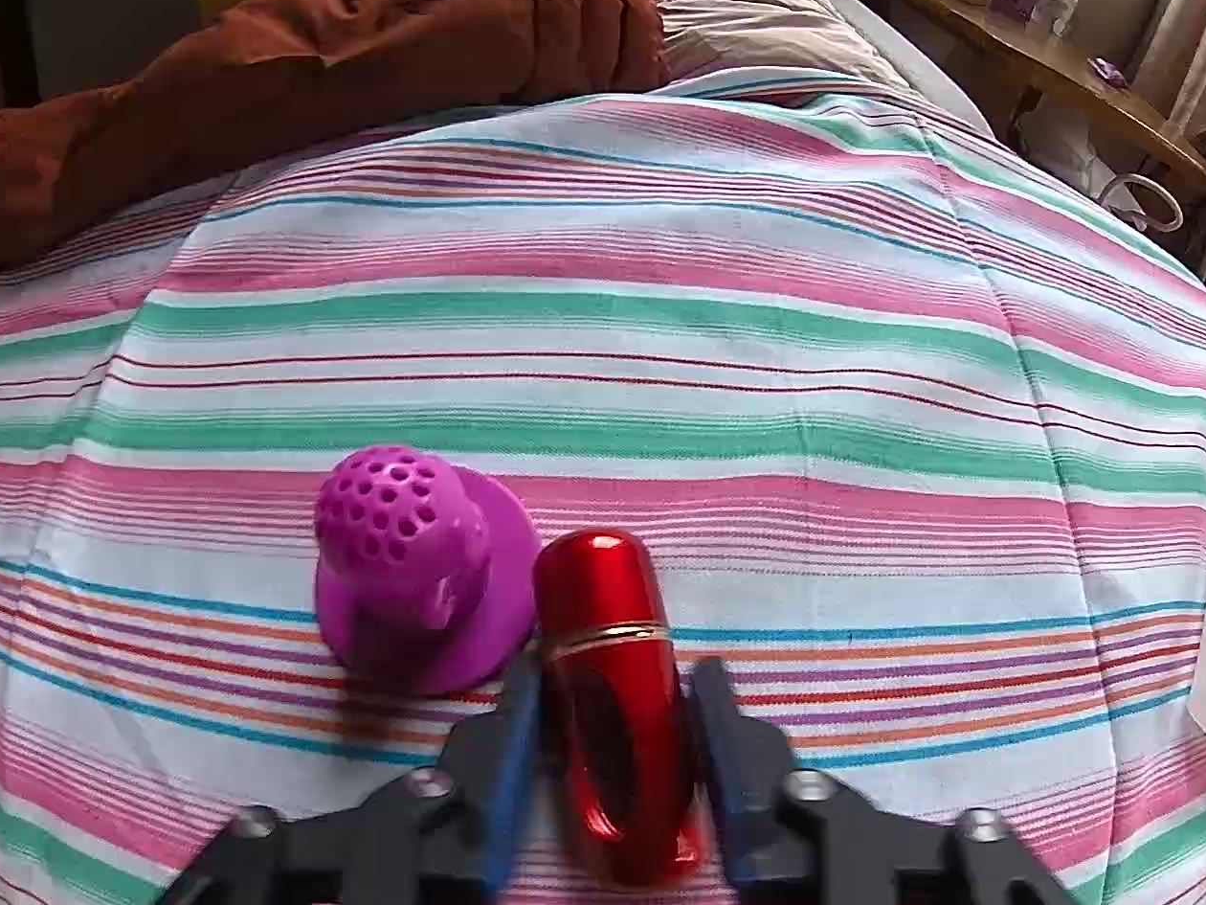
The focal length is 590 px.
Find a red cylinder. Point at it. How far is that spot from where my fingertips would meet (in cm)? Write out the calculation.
Where the fingertips would meet: at (619, 680), depth ≈ 12.9 cm
Red cylinder: at (610, 662), depth ≈ 10.3 cm
Ahead = object depth - fingertip depth = 10.3 - 12.9 = -2.6 cm
Right of the fingertips ≈ -0.2 cm
Down from the fingertips ≈ -1.1 cm
Straight-line distance = √(ahead² + right² + down²) = √((-2.6)² + (-0.2)² + (-1.1)²) = 2.8 cm
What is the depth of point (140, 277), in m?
0.17
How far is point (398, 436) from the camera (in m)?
0.15
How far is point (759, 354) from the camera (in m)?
0.16
